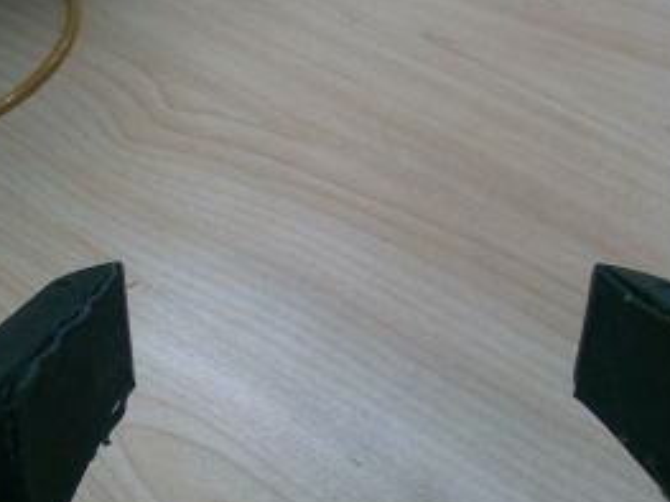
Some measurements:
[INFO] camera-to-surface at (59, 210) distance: 22.5 centimeters.
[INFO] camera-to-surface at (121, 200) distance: 22.7 centimeters.
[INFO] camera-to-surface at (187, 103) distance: 25.7 centimeters.
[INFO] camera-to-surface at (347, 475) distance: 17.5 centimeters.
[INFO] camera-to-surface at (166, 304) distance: 20.4 centimeters.
